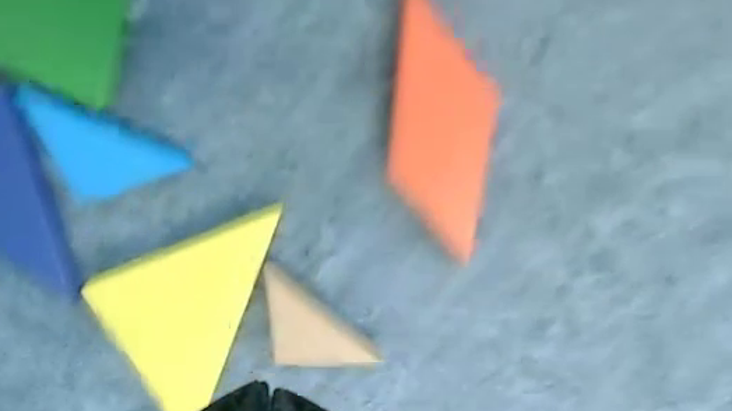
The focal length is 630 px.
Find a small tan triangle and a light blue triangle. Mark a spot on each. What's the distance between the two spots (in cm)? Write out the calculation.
Small tan triangle: at (305, 330), depth: about 19.5 cm
Light blue triangle: at (95, 151), depth: about 17.6 cm
Difference in the image plane: about 7.7 cm
Depth difference = 19.5 - 17.6 = 1.9 cm
Distance = sqrt(difference in the image plane^2 + depth difference^2) = sqrt(7.7^2 + 1.9^2) = 7.9 cm
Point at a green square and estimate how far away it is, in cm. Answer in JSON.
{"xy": [53, 20], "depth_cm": 15.9}
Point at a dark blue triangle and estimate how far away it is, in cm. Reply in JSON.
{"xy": [2, 193], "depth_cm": 18.3}
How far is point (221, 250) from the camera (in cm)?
18.6
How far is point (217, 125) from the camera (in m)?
0.18
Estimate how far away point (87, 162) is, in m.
0.18
